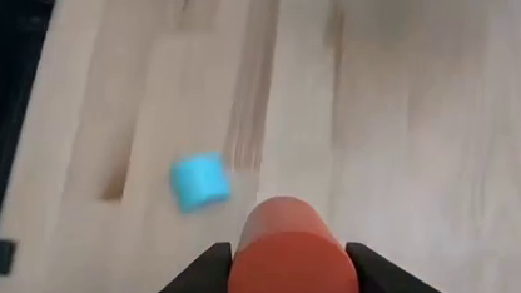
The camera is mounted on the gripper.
After trading the spots of the orange cylinder at column 292, row 282 and the cyan block at column 201, row 184, which way would the cyan block at column 201, row 184 have moved in the picture, left or right?
[A] left [B] right
[B]
Is the cyan block at column 201, row 184 the wrong answer to 'which is more to the right in this image, the cyan block at column 201, row 184 or the orange cylinder at column 292, row 282?'
[A] yes [B] no
[A]
